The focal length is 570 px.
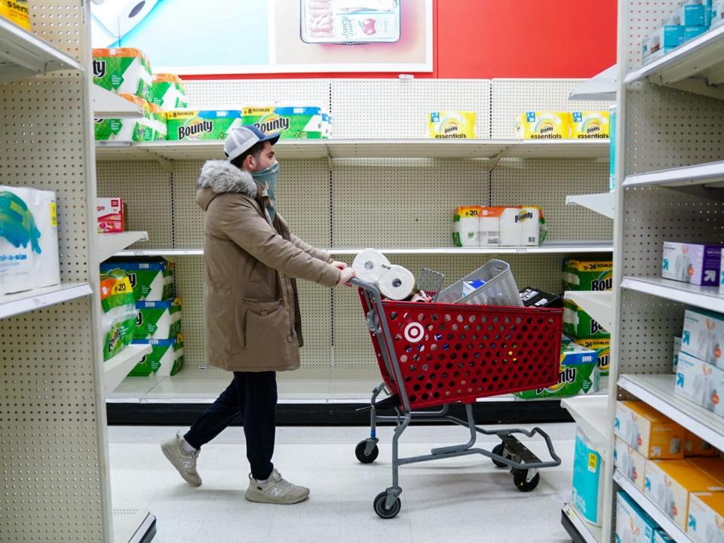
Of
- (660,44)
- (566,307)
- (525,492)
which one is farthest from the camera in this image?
(566,307)

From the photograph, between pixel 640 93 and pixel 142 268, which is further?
pixel 142 268

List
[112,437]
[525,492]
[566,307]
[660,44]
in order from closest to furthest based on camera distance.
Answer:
1. [660,44]
2. [525,492]
3. [112,437]
4. [566,307]

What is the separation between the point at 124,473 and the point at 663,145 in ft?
9.39

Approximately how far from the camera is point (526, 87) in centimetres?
424

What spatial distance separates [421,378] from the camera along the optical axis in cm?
249

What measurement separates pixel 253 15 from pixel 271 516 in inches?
147

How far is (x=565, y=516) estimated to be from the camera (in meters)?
2.32

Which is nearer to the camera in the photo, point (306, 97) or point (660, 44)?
point (660, 44)

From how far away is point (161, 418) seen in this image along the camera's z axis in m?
3.59

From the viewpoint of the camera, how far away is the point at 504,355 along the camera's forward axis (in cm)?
250

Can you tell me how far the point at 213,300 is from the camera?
97.1 inches

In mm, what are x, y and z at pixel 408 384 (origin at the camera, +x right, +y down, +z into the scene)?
(197, 478, 2424)

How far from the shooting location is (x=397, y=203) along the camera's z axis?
14.0ft

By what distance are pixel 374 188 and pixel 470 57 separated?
1.41 meters

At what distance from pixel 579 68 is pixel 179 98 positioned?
311 centimetres

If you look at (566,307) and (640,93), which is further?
(566,307)

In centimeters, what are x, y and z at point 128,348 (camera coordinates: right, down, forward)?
(-99, 32, 242)

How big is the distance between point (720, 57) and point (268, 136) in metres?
1.74

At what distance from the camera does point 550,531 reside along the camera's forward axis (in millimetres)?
2383

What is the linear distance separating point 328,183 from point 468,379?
222 centimetres

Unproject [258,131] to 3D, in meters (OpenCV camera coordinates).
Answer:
(-0.46, -0.62, 2.54)

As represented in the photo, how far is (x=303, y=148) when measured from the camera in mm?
3777
